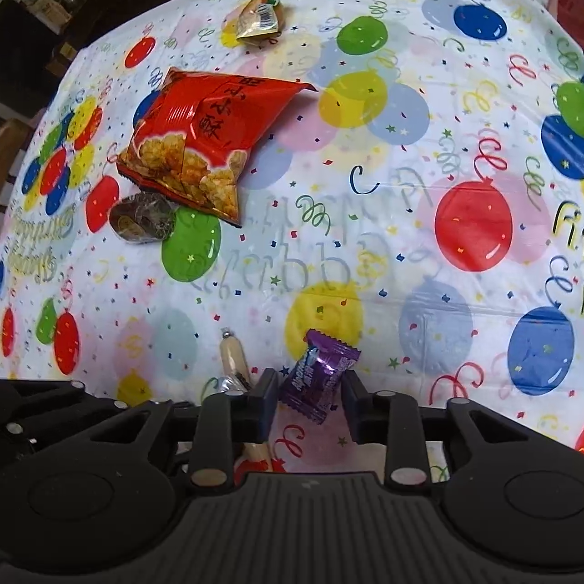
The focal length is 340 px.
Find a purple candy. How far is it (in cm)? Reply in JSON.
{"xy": [317, 375], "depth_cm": 16.3}
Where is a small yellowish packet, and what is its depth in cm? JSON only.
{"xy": [258, 20], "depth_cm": 18.4}
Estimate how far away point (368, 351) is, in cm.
16.7
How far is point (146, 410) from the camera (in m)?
0.081
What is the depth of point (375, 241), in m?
0.173
